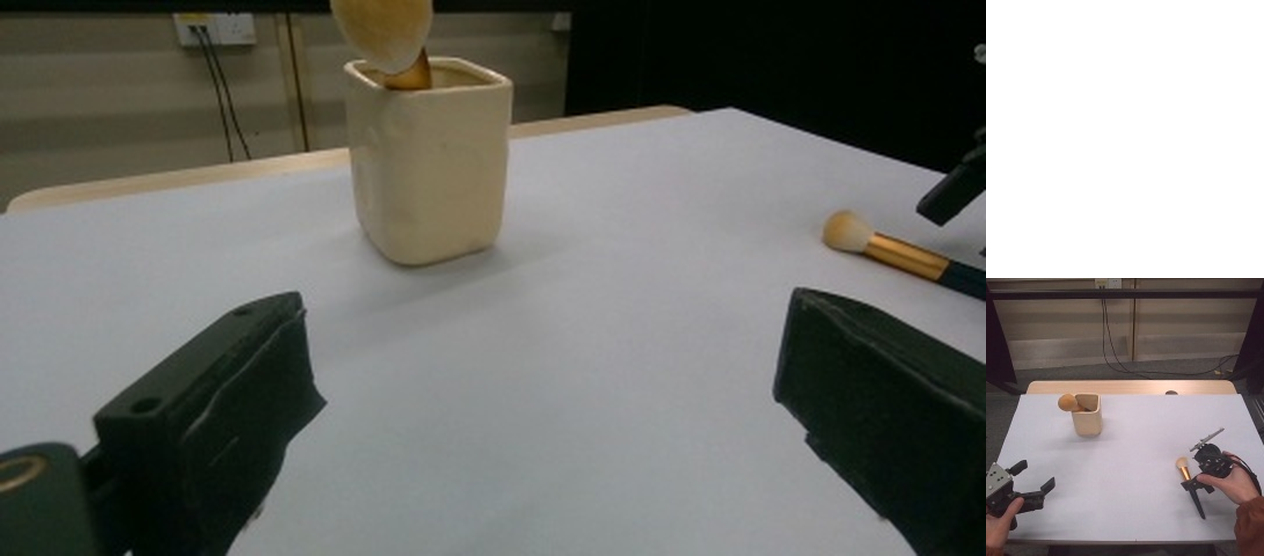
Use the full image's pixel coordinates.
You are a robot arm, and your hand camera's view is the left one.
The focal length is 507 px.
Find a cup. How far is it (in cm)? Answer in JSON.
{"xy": [430, 162], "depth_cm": 27.7}
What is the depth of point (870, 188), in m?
0.483
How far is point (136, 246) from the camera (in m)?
0.320
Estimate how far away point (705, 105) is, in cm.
134.7
